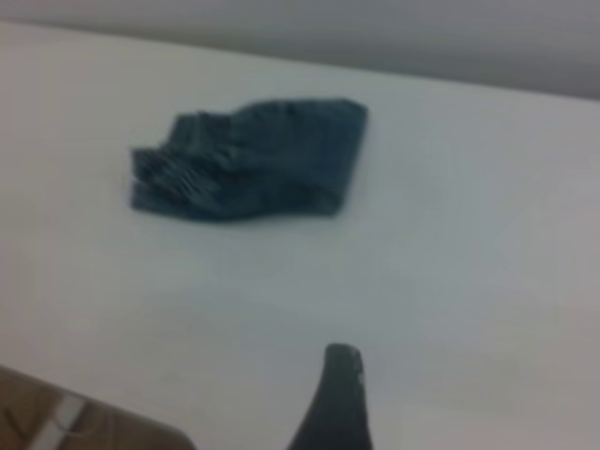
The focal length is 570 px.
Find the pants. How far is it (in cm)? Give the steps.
Location: (263, 159)
Edges: (133, 168), (357, 154)
Size in the image = √((357 − 133)² + (168 − 154)²) = 224 px
Real size ≈ 28.3 cm
Depth = focal length × real size / size in the image = 570 × 28.3 / 224 = 72.0 cm
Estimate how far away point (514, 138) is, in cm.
70.4
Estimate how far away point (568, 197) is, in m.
0.64
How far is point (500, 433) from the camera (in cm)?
49.1
